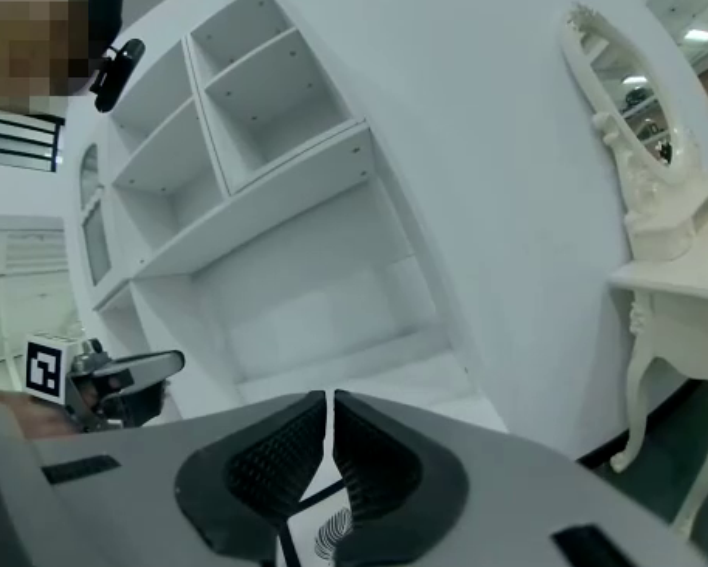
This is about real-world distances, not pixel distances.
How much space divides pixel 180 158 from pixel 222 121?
25.3cm

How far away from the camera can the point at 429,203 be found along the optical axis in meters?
0.368

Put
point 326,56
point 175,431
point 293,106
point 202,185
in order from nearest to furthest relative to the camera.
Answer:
point 175,431 < point 326,56 < point 293,106 < point 202,185

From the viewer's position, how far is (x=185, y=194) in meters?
0.676

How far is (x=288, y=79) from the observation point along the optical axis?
47.0cm

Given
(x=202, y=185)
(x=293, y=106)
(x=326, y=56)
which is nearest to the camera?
(x=326, y=56)

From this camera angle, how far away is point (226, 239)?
0.566m

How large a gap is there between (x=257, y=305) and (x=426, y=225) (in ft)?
1.852

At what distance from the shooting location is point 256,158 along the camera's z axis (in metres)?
0.548

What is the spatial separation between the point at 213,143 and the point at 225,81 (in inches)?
6.90

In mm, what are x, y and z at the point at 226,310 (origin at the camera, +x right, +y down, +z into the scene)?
(-430, 96, 724)

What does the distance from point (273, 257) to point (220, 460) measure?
0.672 metres

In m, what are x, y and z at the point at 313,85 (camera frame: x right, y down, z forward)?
(-0.100, -0.550, 0.524)

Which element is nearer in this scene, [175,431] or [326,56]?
[175,431]

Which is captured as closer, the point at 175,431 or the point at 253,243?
the point at 175,431

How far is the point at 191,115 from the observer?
42.6 centimetres

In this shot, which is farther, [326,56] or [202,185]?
[202,185]

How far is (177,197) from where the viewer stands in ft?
2.239

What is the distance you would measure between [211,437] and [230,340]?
79.8cm

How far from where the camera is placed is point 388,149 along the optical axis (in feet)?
1.172

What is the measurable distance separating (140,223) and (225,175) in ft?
1.405

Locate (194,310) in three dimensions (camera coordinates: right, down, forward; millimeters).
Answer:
(-525, 95, 670)

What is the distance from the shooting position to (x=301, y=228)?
25.57 inches
